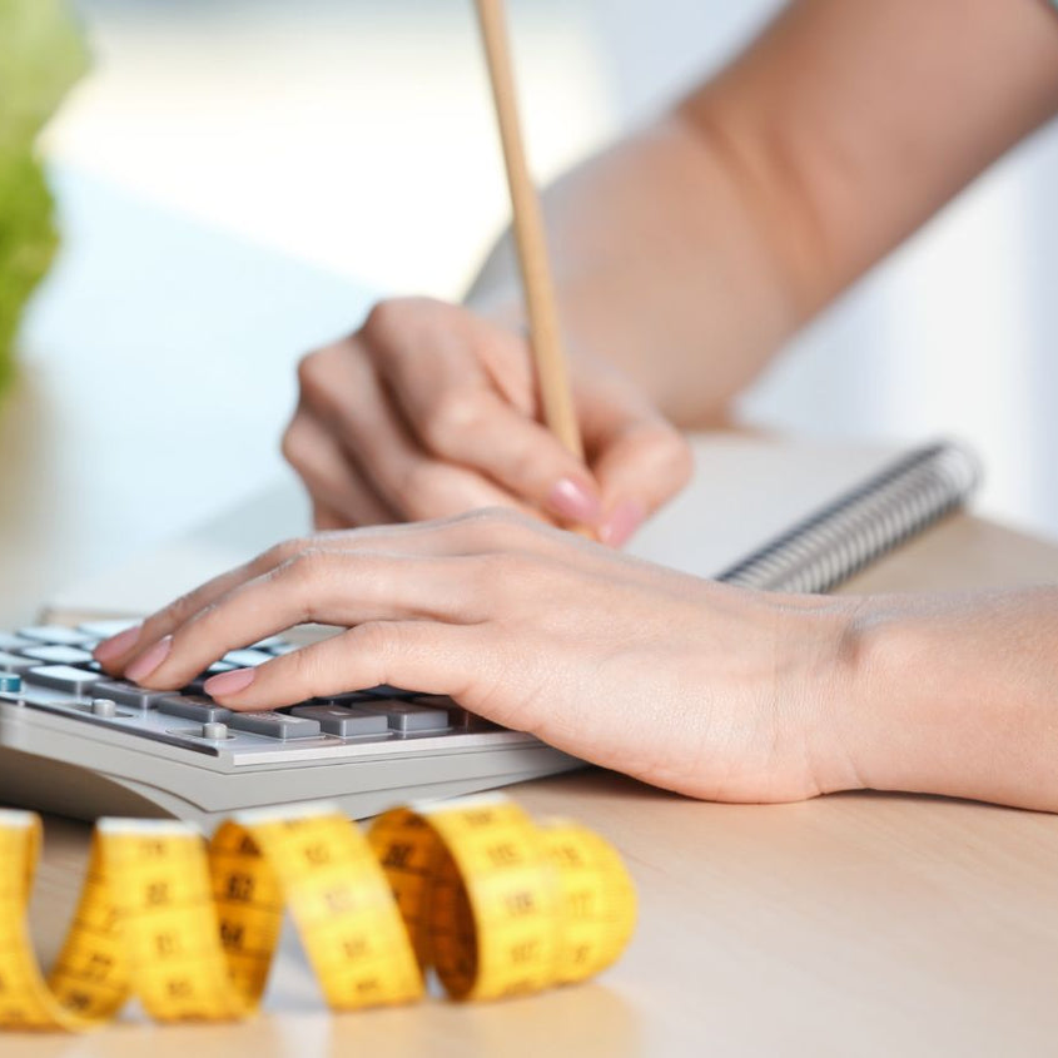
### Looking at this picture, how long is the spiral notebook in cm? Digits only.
23.4

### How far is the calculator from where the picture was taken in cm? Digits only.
54.9

